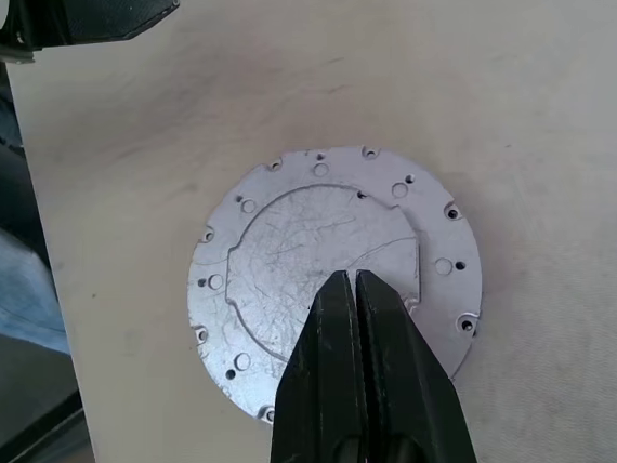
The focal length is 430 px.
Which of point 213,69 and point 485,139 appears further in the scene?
point 213,69

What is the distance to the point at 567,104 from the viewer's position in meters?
0.164

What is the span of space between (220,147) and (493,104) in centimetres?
12.4

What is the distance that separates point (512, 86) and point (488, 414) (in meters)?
0.128

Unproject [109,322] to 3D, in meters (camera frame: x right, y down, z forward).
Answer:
(-0.086, 0.039, 0.183)

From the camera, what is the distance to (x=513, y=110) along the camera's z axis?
17.0 cm

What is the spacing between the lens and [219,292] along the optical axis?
0.394ft

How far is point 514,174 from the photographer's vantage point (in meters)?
0.159

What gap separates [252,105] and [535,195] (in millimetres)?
135

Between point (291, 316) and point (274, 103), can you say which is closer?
point (291, 316)

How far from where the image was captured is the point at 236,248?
123 millimetres

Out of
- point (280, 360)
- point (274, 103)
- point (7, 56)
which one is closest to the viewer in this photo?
point (280, 360)

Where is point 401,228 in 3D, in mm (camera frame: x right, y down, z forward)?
(25, -1, 114)

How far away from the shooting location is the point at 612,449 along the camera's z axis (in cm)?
12.0

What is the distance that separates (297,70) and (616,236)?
155mm

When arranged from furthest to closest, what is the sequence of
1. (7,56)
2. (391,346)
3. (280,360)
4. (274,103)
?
(274,103)
(7,56)
(280,360)
(391,346)

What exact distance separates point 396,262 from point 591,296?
73 mm

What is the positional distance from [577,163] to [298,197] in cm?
10.5

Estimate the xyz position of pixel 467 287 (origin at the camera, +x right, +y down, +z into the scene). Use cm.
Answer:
(4.1, 1.4, 11.0)

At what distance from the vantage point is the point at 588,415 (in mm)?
125

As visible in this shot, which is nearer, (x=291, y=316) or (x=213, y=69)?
(x=291, y=316)

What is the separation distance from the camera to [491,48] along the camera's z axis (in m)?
0.187

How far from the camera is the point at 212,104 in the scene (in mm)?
222
